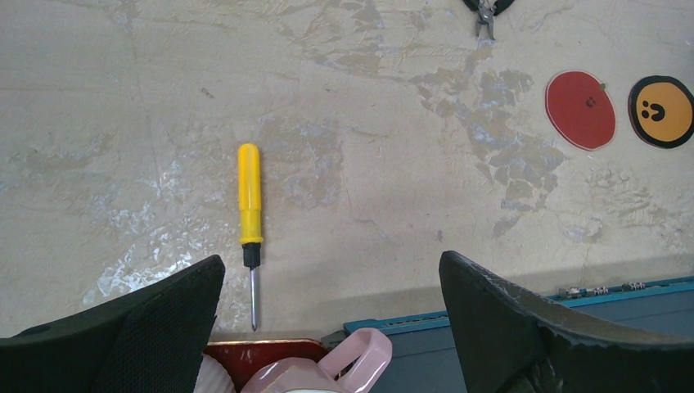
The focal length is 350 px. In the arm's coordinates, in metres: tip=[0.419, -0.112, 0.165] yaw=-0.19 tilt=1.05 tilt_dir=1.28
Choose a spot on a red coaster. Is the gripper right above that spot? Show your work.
Red coaster: pixel (579, 106)
Going straight down, the gripper lands at: (312, 266)
Gap right in the image ≈ 0.274 m
Gap up in the image ≈ 0.164 m
Image right, in the arm's axes = (cos(yaw), sin(yaw)) = (cos(-0.19), sin(-0.19)) = (0.982, -0.189)
Image up, in the arm's axes = (-sin(yaw), cos(yaw)) = (0.189, 0.982)
Move = gap right * image right + gap up * image up = 0.274 * (0.982, -0.189) + 0.164 * (0.189, 0.982) = (0.300, 0.109) m
Goal = tip + move = (0.419, -0.112) + (0.300, 0.109) = (0.719, -0.003) m
Distance to move = sqrt(0.300^2 + 0.109^2) = 0.319 m
Lined up (within 0.02 m)? 0.319 >= 0.02, so no
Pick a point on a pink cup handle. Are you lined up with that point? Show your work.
Pink cup handle: pixel (369, 352)
Going straight down, the gripper lands at: (312, 266)
Gap right in the image ≈ 0.027 m
Gap up in the image ≈ -0.050 m
Image right, in the arm's axes = (cos(yaw), sin(yaw)) = (cos(-0.19), sin(-0.19)) = (0.982, -0.189)
Image up, in the arm's axes = (-sin(yaw), cos(yaw)) = (0.189, 0.982)
Move = gap right * image right + gap up * image up = 0.027 * (0.982, -0.189) + (-0.050) * (0.189, 0.982) = (0.017, -0.054) m
Goal = tip + move = (0.419, -0.112) + (0.017, -0.054) = (0.436, -0.166) m
Distance to move = sqrt(0.017^2 + (-0.054)^2) = 0.057 m
Lined up (within 0.02 m)? 0.057 >= 0.02, so no
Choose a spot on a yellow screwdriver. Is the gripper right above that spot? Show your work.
Yellow screwdriver: pixel (249, 155)
Going straight down, the gripper lands at: (312, 266)
Gap right in the image ≈ -0.054 m
Gap up in the image ≈ 0.087 m
Image right, in the arm's axes = (cos(yaw), sin(yaw)) = (cos(-0.19), sin(-0.19)) = (0.982, -0.189)
Image up, in the arm's axes = (-sin(yaw), cos(yaw)) = (0.189, 0.982)
Move = gap right * image right + gap up * image up = -0.054 * (0.982, -0.189) + 0.087 * (0.189, 0.982) = (-0.037, 0.096) m
Goal = tip + move = (0.419, -0.112) + (-0.037, 0.096) = (0.382, -0.016) m
Distance to move = sqrt((-0.037)^2 + 0.096^2) = 0.103 m
Lined up (within 0.02 m)? 0.103 >= 0.02, so no
